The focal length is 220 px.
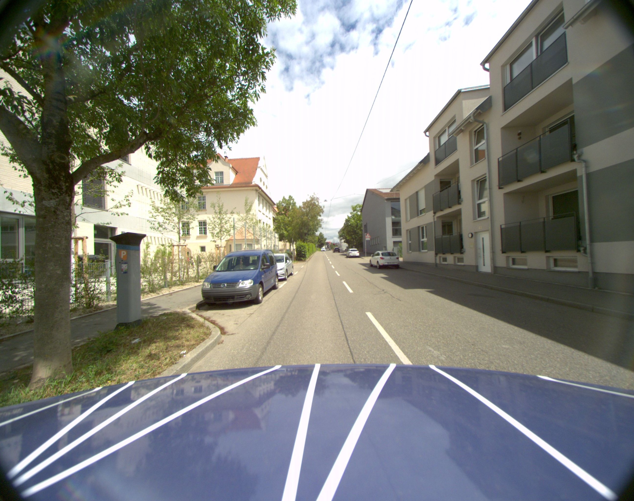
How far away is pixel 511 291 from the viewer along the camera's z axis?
778cm

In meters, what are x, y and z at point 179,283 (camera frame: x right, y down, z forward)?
(-6.17, 1.35, 9.91)

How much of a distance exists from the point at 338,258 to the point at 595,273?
28.6 meters

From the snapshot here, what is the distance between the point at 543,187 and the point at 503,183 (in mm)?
1348

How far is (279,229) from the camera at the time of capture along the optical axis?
51836mm

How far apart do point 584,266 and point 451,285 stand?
412cm

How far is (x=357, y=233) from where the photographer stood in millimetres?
60835

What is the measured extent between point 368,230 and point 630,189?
134 feet

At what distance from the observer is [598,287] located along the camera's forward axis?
21.4 ft

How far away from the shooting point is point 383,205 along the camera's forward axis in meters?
35.4

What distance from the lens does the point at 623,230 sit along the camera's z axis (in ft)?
19.4

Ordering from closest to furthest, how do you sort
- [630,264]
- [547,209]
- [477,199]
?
[630,264] < [547,209] < [477,199]

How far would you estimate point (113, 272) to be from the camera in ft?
14.3

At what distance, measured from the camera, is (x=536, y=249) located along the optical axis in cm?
823

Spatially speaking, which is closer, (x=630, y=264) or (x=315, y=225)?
(x=630, y=264)

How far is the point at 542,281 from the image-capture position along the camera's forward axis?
8.16m

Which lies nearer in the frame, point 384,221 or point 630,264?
point 630,264

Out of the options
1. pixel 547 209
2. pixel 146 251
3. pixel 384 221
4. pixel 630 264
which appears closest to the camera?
pixel 630 264

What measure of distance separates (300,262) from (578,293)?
80.7 ft

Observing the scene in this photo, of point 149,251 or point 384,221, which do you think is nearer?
point 149,251

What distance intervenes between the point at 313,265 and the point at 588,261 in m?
19.6

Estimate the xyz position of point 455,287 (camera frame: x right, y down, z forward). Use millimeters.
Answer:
(5854, 1479, 9472)

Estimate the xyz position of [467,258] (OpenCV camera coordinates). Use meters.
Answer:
(8.26, 0.31, 12.35)
